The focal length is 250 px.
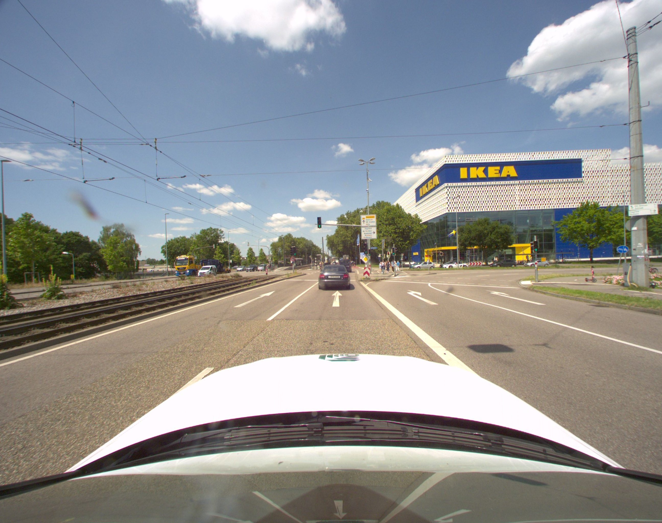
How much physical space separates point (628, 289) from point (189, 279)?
2915 centimetres

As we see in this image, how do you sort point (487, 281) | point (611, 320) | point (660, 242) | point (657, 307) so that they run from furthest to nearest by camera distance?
point (660, 242) > point (487, 281) > point (657, 307) > point (611, 320)

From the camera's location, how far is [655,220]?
5399cm

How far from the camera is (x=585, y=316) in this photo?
21.5ft

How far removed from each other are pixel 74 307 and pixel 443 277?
26085 millimetres

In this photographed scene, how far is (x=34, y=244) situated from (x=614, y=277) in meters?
54.0

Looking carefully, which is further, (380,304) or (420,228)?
(420,228)

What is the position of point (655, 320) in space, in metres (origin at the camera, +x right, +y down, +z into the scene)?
(7.87, 1.48, 6.10)

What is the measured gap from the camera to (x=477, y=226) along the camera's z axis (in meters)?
54.7

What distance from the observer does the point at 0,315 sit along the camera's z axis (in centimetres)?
935

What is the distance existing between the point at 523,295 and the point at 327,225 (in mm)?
18009

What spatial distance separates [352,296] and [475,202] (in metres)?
76.5

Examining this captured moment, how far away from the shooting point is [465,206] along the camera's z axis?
73.2 metres

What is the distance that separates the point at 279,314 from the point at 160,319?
3179mm

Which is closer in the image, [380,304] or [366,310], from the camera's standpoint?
[366,310]

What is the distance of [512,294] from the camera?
11.7m

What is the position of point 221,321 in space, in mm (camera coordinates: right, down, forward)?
(-3029, 1604, 6548)

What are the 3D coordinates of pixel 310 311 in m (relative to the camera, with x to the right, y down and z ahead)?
(-0.78, 1.58, 7.73)

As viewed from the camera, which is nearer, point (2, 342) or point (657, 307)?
point (2, 342)

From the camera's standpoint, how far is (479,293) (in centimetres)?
1179

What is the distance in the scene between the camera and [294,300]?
10.0 metres

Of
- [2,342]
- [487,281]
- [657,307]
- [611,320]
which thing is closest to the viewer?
[2,342]

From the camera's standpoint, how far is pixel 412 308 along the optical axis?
7.97 metres
